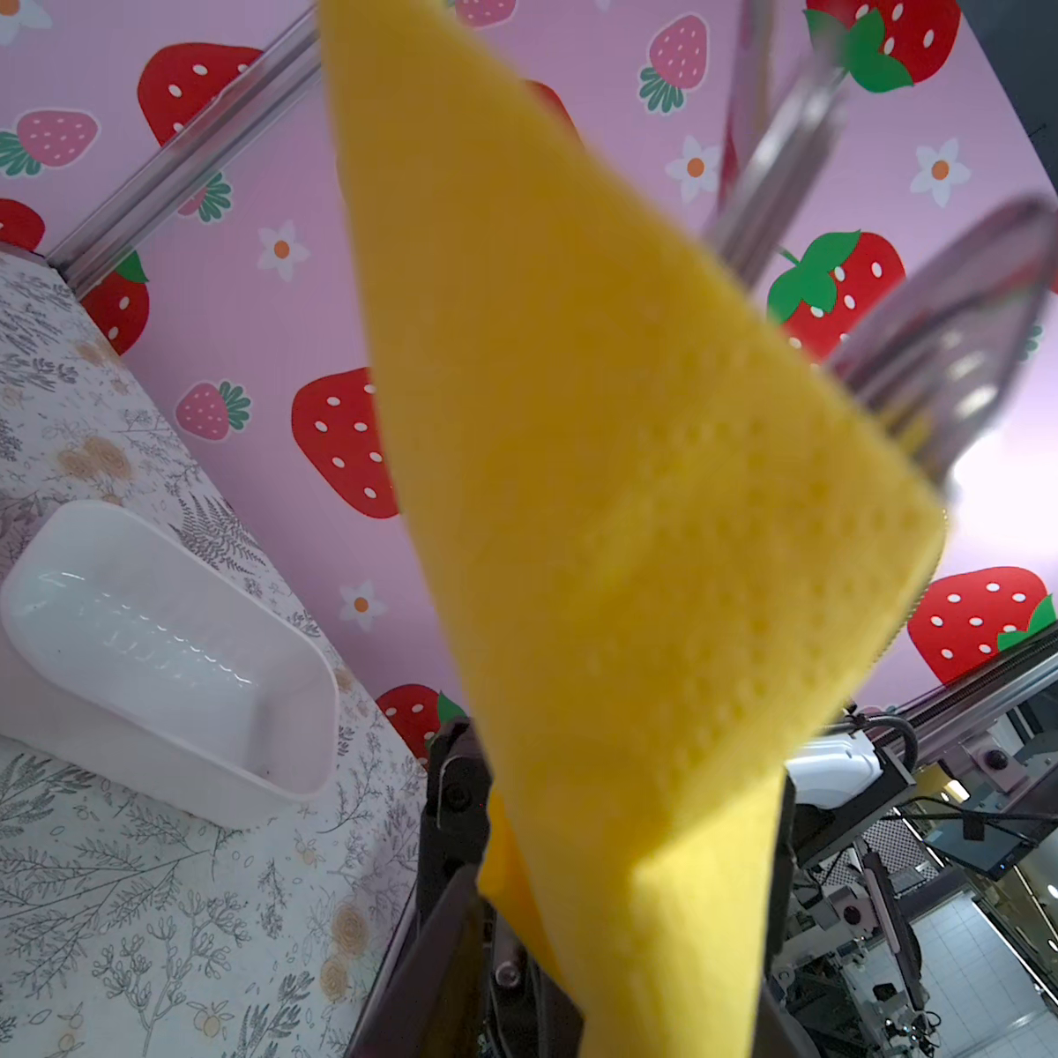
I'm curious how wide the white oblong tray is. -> 0.161 m.
